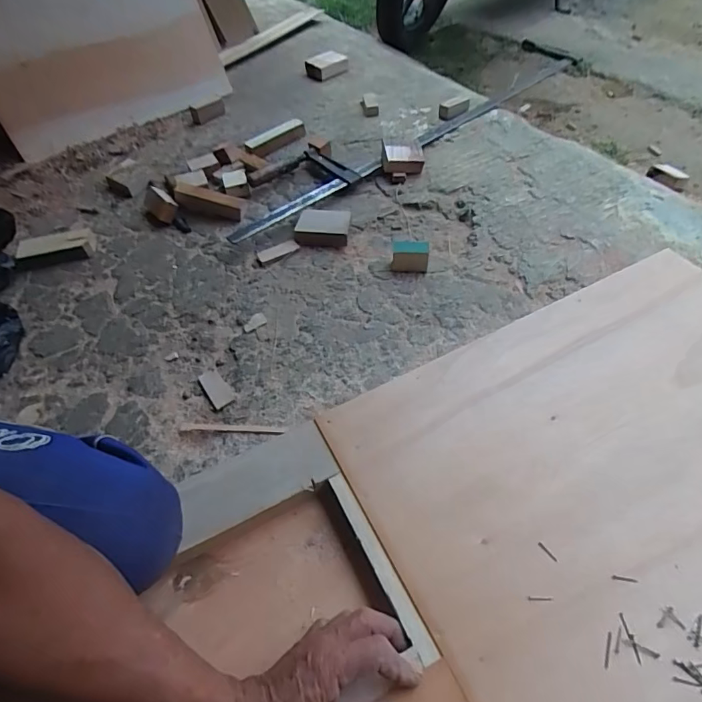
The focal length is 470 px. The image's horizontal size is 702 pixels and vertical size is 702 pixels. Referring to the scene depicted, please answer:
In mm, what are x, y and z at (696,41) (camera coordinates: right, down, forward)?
(1195, -1072, 1639)

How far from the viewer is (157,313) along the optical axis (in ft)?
2.60

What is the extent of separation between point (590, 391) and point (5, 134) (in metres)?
1.25

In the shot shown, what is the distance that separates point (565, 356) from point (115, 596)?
1.629 ft

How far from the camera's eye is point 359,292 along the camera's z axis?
2.613 feet

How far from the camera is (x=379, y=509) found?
1.519 ft

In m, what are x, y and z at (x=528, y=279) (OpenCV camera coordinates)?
(0.292, -0.118, 0.780)

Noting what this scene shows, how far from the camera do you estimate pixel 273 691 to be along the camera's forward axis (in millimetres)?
343

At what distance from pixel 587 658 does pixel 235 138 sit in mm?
1120

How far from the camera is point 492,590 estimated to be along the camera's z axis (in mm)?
410

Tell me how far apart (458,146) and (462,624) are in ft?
3.09

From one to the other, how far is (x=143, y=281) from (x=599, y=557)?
0.79 m

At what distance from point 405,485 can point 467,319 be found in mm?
346

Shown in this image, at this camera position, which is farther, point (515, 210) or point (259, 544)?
point (515, 210)

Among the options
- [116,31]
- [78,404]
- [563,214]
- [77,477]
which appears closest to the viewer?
[77,477]

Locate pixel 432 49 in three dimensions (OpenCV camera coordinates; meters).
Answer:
(0.286, -1.052, 1.652)

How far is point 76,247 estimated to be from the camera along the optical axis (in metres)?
0.88

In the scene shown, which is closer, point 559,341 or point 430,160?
point 559,341

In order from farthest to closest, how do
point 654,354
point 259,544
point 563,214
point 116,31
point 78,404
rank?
point 116,31, point 563,214, point 78,404, point 654,354, point 259,544

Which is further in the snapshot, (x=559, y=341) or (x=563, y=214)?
(x=563, y=214)

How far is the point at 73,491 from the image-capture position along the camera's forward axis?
1.181ft

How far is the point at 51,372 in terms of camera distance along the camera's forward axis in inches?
28.86

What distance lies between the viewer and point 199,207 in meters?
0.94
